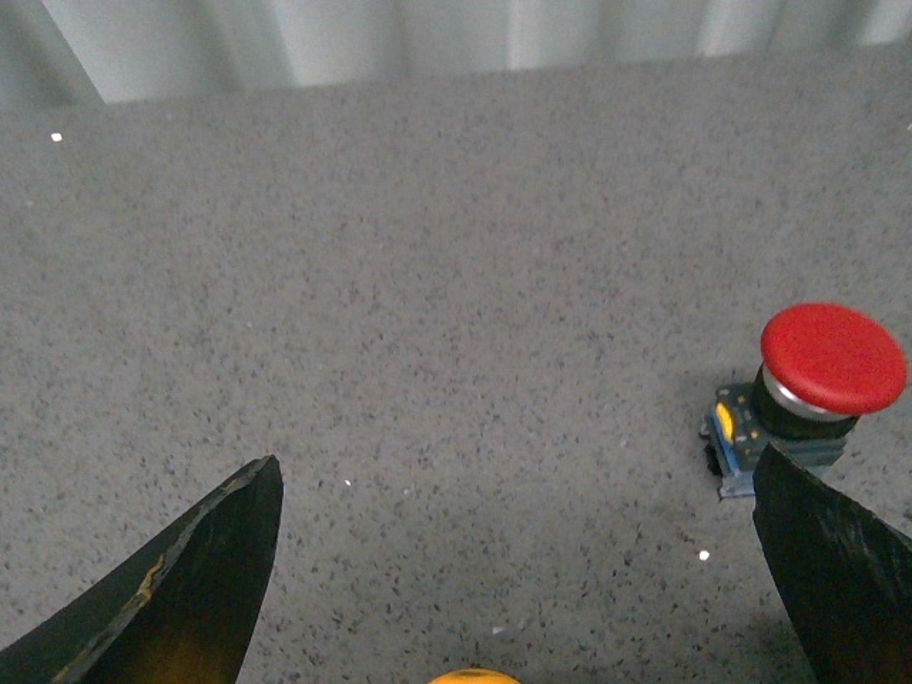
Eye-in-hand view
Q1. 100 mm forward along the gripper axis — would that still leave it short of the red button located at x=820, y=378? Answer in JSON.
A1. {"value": false}

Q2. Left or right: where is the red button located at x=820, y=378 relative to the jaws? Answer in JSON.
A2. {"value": "right"}

